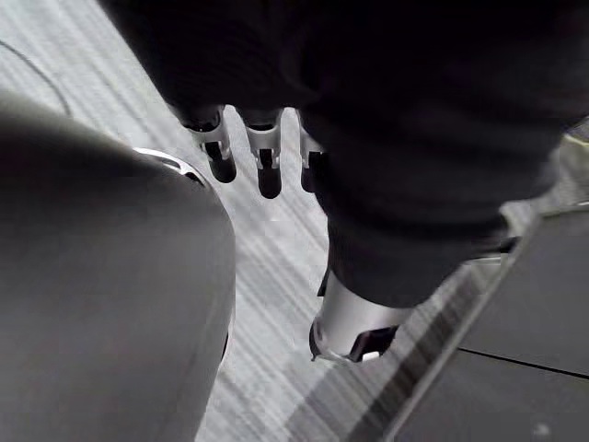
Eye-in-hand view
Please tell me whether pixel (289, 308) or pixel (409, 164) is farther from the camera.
That would be pixel (289, 308).
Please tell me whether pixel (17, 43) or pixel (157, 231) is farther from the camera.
That would be pixel (17, 43).
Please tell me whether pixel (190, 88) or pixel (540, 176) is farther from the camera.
That would be pixel (190, 88).
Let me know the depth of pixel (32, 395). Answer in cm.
Estimated at 6.1 centimetres.
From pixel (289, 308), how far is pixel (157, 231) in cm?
I'd say 57.5 centimetres.
